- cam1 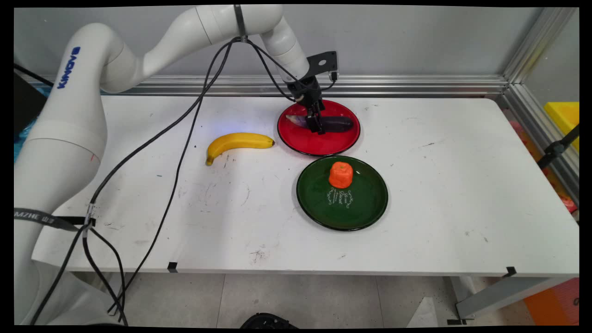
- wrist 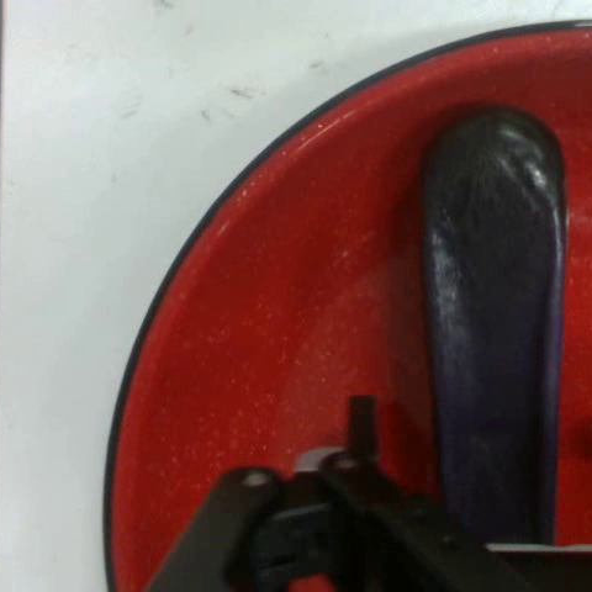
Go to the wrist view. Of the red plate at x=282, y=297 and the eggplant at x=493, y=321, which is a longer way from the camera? The red plate.
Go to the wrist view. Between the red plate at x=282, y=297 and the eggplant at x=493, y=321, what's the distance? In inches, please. 2.7 inches.
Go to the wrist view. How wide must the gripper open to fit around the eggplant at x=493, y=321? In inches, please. 1.4 inches.
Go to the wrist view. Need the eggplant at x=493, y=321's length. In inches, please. 4.4 inches.
